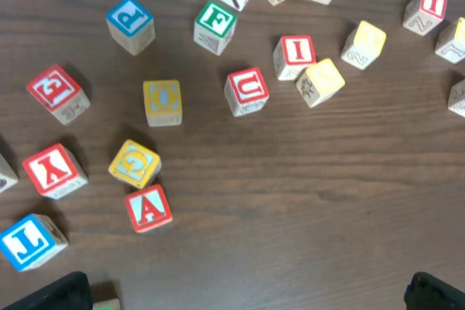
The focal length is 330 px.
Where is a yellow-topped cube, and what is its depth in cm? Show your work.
Location: (135, 168)
Opposite edges: (116, 154), (155, 176)
Apparent size = √((155 − 116)² + (176 − 154)²) = 45 px
Real size ≈ 3.4 cm
Distance = focal length × real size / apparent size = 330 × 3.4 / 45 = 24.9 cm
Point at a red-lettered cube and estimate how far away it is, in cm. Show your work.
Location: (54, 89)
Opposite edges: (46, 107), (72, 81)
Apparent size = √((72 − 46)² + (107 − 81)²) = 37 px
Real size ≈ 2.9 cm
Distance = focal length × real size / apparent size = 330 × 2.9 / 37 = 25.9 cm
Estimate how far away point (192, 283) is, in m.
0.278
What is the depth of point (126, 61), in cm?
30.1
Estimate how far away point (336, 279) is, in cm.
30.4
